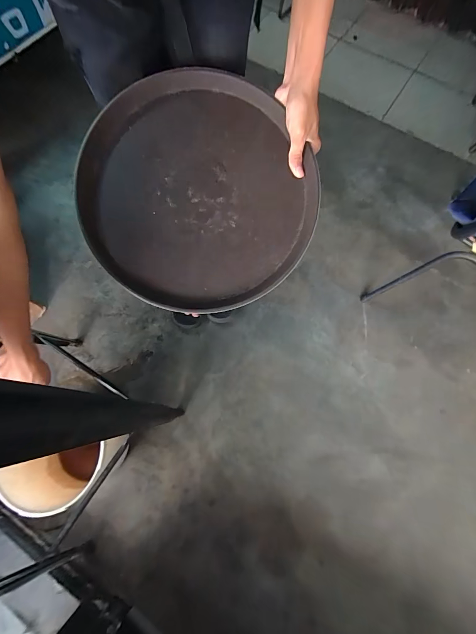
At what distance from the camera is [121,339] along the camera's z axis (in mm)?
945

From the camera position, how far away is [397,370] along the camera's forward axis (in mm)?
932

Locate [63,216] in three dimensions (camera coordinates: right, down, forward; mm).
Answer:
(-616, -356, 1069)

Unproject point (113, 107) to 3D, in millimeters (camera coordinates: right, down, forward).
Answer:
(-174, -293, 423)

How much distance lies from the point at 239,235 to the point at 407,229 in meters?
0.926

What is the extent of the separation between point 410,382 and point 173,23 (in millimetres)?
989

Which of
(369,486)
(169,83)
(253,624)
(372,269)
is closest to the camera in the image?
(169,83)

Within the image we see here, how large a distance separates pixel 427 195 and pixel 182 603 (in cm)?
148.4

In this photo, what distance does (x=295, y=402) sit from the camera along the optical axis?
2.944 feet

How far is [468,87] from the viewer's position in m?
1.344

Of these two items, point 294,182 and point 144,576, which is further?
point 144,576

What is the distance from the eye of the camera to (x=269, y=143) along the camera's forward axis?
1.431 ft

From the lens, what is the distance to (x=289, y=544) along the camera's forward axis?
0.791 m

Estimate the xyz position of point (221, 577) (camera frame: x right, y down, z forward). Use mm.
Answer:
(-41, 636, 738)

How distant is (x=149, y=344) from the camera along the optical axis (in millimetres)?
940

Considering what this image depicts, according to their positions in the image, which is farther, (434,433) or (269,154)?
(434,433)

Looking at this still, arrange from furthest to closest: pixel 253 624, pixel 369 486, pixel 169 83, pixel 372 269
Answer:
pixel 372 269 > pixel 369 486 > pixel 253 624 > pixel 169 83

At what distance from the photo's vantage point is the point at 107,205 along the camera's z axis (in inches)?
16.80

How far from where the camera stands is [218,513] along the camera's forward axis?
808 millimetres

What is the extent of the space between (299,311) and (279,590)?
74.0cm

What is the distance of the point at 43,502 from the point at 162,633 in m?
0.394

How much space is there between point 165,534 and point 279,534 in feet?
0.992

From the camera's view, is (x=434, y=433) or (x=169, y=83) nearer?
(x=169, y=83)
